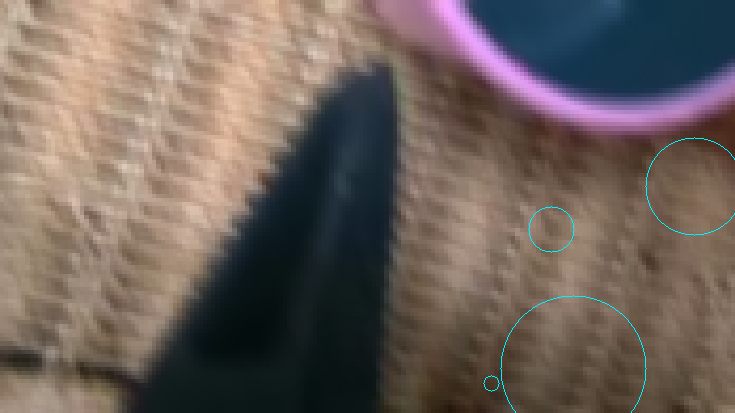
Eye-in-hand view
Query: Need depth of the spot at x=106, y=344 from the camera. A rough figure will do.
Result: 0.20 m
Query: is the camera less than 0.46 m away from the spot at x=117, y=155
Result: Yes
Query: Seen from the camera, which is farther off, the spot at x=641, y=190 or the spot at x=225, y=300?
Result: The spot at x=641, y=190
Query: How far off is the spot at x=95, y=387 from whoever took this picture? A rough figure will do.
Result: 0.20 m
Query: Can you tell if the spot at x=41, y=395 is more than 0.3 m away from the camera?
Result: No
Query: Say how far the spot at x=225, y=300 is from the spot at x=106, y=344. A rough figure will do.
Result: 0.13 m
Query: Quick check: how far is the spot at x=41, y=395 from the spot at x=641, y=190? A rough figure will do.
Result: 0.14 m
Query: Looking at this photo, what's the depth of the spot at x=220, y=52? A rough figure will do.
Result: 0.19 m
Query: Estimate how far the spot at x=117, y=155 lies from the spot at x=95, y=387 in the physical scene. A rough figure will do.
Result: 0.05 m
